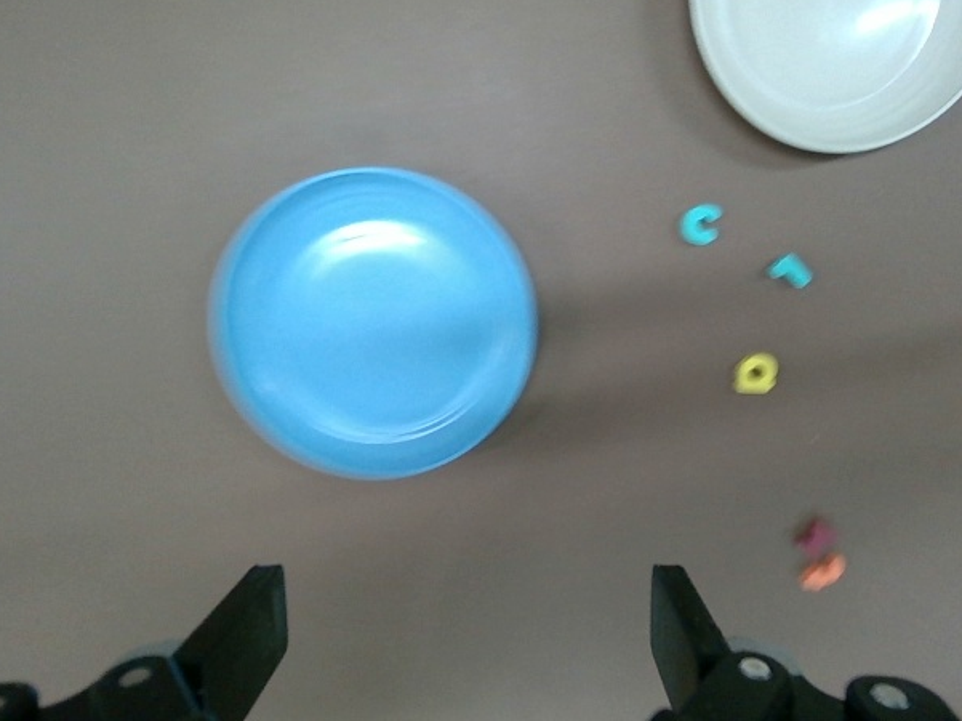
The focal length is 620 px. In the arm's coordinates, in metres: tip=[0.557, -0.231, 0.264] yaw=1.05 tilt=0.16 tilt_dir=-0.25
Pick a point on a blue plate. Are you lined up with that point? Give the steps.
Blue plate: at (373, 303)
Going straight down, the gripper lands at: (476, 347)
Offset right in the image ~ -0.066 m
Offset up in the image ~ 0.030 m
Image right, in the arm's axes = (cos(yaw), sin(yaw)) = (cos(1.05), sin(1.05)) = (0.498, 0.867)
Image up, in the arm's axes = (-sin(yaw), cos(yaw)) = (-0.867, 0.498)
Move = offset right * image right + offset up * image up = -0.066 * (0.498, 0.867) + 0.030 * (-0.867, 0.498) = (-0.059, -0.042) m
Goal = tip + move = (0.557, -0.231) + (-0.059, -0.042) = (0.498, -0.273) m
Distance to move = sqrt((-0.059)**2 + (-0.042)**2) = 0.072 m
Lined up (within 0.02 m)? 0.072 >= 0.02, so no
